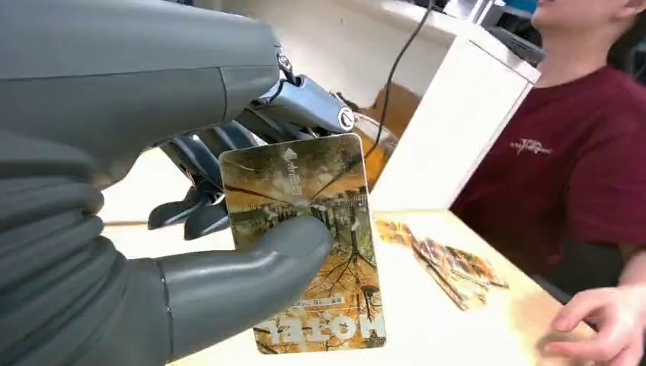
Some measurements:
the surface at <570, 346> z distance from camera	0.313 meters
